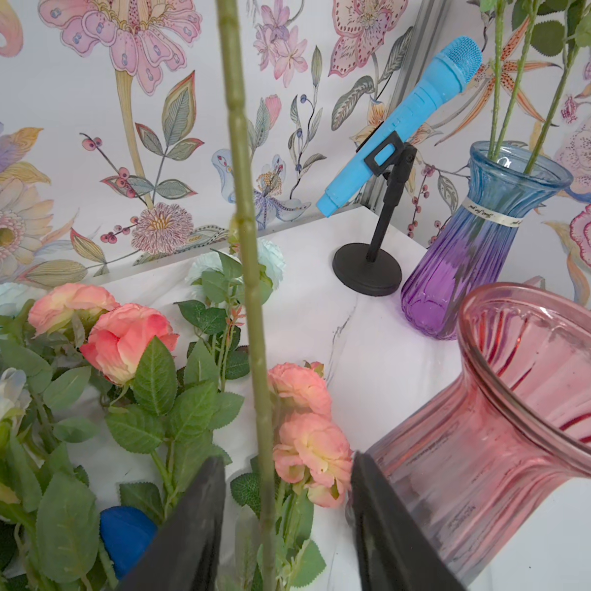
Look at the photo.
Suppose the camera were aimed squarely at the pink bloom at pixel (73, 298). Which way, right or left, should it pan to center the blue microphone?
right
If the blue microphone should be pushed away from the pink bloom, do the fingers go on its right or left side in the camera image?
left
